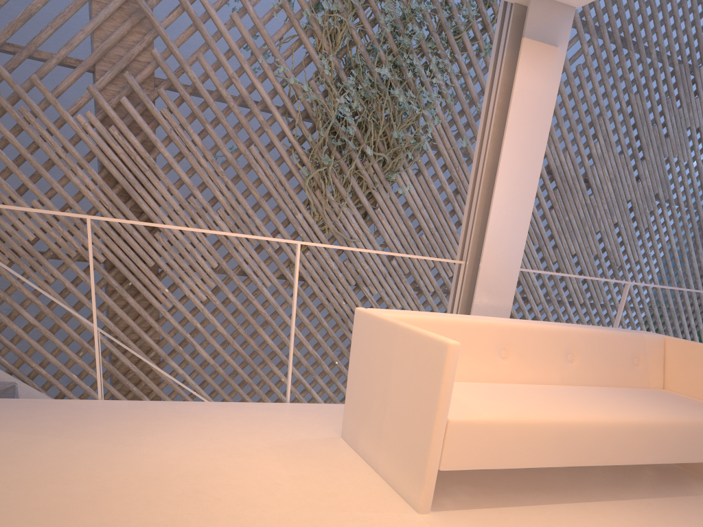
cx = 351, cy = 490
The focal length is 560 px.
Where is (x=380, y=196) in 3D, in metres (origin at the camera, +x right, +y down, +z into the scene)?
(0.16, -1.64, 3.14)

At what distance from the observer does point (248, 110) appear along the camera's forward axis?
3.93m

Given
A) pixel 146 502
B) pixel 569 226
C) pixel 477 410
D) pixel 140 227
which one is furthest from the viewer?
pixel 569 226

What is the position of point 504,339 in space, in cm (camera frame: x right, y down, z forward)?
(40, -40, 148)

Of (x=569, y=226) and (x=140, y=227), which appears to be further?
(x=569, y=226)

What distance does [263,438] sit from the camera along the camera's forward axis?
1491 mm

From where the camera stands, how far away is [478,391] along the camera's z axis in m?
1.30

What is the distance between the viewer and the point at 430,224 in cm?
334

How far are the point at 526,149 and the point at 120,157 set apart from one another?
1.86 meters

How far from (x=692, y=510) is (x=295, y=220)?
2.47 meters

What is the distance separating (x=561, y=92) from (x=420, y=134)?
1.02m

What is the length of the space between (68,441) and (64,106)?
3.46m

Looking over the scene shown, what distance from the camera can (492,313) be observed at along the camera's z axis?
1865 mm

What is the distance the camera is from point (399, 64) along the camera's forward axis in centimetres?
289

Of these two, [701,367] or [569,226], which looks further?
[569,226]

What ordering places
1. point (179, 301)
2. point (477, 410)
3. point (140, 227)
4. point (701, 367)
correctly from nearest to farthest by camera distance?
point (477, 410), point (701, 367), point (140, 227), point (179, 301)

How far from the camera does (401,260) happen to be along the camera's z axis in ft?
11.0

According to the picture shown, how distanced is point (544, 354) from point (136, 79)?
2290mm

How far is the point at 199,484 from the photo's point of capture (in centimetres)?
118

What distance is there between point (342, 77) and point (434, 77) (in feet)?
1.93

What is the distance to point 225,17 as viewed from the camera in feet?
12.1

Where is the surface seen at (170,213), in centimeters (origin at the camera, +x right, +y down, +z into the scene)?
(-87, -134, 272)
